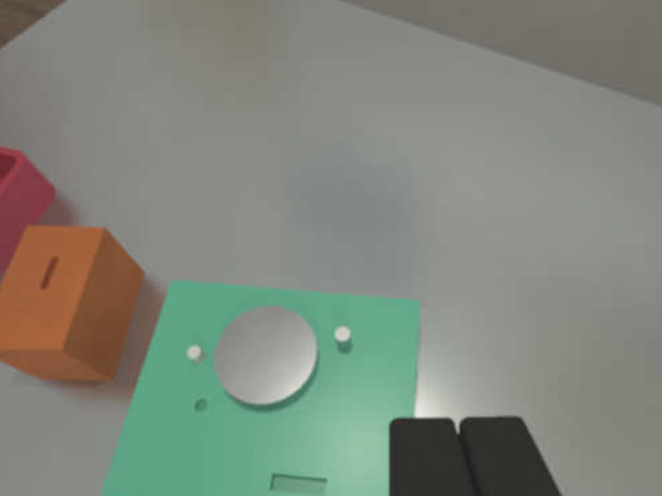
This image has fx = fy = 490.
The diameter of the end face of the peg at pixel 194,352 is 0.6 cm.
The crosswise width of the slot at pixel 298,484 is 0.7 cm.
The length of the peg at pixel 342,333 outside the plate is 1.7 cm.
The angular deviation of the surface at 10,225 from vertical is 0°.
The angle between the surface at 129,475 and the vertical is 90°.
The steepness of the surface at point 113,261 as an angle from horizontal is 90°.
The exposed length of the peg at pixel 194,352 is 0.9 cm.
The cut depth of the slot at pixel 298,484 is 0.6 cm.
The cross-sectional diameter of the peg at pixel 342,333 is 0.7 cm.
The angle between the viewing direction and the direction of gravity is 31°.
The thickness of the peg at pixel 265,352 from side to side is 4.9 cm.
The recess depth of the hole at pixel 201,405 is 0.4 cm.
